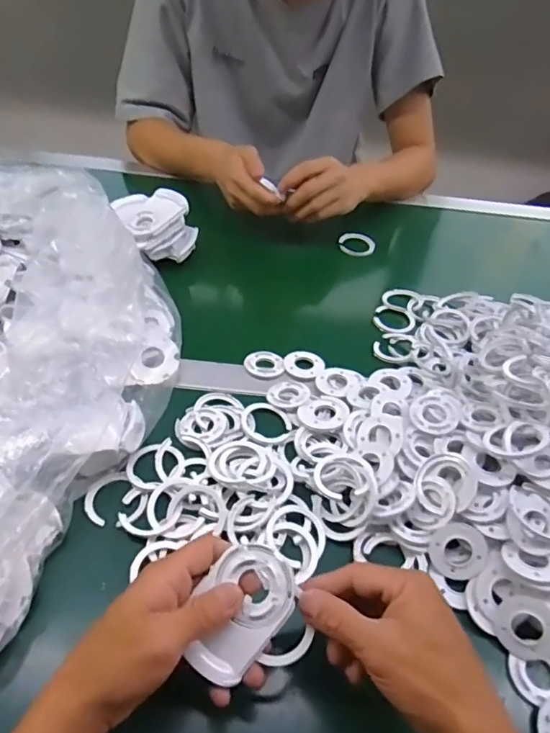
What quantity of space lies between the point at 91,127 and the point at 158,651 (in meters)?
2.272

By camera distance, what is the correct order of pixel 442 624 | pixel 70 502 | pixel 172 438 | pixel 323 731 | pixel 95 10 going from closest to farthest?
pixel 442 624 < pixel 323 731 < pixel 70 502 < pixel 172 438 < pixel 95 10

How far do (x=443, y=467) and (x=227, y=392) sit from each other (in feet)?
0.724

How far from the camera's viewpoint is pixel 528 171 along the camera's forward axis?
224.5 cm

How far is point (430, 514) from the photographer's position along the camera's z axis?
44.3 cm

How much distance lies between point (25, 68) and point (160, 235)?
1.734 m

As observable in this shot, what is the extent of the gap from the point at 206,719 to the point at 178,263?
20.09 inches

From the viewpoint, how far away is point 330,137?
34.83 inches

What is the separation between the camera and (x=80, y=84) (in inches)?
80.16

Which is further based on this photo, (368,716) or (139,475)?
(139,475)

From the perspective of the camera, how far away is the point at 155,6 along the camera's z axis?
0.765 meters

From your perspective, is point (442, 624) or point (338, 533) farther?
point (338, 533)

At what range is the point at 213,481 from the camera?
46.9 cm

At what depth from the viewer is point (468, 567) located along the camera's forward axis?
425 millimetres

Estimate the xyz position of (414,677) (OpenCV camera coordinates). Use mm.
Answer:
(79, 177, 303)

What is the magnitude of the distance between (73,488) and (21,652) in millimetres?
122

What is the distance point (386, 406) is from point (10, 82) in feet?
6.778

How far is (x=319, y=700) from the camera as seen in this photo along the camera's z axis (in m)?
0.390

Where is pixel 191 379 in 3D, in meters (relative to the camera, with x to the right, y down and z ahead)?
(-0.091, 0.014, 0.576)

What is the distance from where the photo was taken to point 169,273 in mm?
705

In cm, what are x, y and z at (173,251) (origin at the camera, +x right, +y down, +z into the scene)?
(-12.9, -14.5, 67.1)

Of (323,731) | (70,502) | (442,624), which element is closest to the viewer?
(442,624)

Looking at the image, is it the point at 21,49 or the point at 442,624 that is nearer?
the point at 442,624
